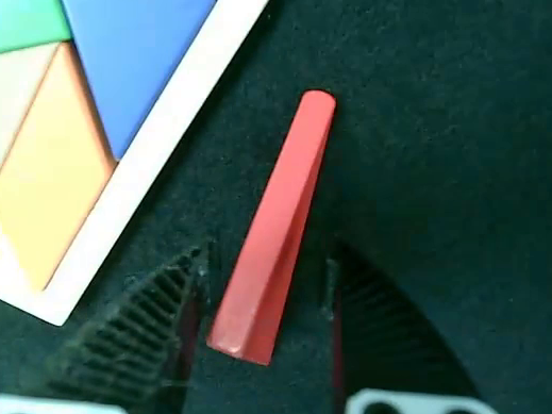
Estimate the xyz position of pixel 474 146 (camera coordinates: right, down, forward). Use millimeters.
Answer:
(56, -17, 140)

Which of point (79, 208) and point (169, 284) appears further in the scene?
point (79, 208)

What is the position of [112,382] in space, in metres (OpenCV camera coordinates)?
(-0.029, 0.031, 0.085)

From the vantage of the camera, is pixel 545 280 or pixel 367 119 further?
pixel 545 280

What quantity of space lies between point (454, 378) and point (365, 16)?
86 mm

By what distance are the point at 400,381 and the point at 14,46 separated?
4.59 inches

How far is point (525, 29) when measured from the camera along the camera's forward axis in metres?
0.13

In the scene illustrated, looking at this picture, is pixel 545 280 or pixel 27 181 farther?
pixel 545 280

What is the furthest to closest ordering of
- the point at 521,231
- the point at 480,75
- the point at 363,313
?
the point at 521,231 → the point at 480,75 → the point at 363,313

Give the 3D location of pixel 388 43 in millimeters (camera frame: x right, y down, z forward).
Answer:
(29, -42, 125)

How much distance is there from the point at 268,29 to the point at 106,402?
9.3cm

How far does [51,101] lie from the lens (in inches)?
4.84

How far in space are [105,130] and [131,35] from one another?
26 mm

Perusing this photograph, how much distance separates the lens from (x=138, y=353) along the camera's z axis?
0.09 meters

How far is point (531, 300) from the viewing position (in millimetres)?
165

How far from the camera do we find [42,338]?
163mm

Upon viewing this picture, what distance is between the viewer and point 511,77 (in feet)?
0.43

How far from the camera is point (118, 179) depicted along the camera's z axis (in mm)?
135

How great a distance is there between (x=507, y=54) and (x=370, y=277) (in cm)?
6.9

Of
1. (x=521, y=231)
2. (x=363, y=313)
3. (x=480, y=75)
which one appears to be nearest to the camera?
(x=363, y=313)

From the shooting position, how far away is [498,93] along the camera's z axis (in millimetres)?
133

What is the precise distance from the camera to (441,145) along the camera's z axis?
0.456ft
